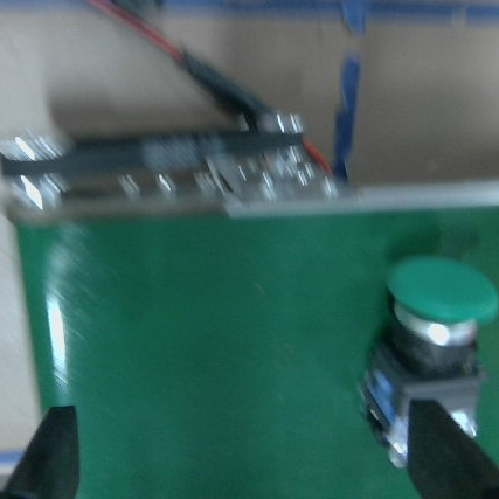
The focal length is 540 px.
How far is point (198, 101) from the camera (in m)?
0.260
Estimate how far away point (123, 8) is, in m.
0.233
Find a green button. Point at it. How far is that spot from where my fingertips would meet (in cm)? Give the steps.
Where the fingertips would meet: at (238, 415), depth ≈ 16.0 cm
Green button: at (441, 289), depth ≈ 21.2 cm
Ahead = object depth − fingertip depth = 21.2 − 16.0 = 5.2 cm
Right of the fingertips ≈ 8.3 cm
Down from the fingertips ≈ -3.1 cm
Total distance = √(ahead² + right² + down²) = √(5.2² + 8.3² + (-3.1)²) = 10.3 cm
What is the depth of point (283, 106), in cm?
26.7
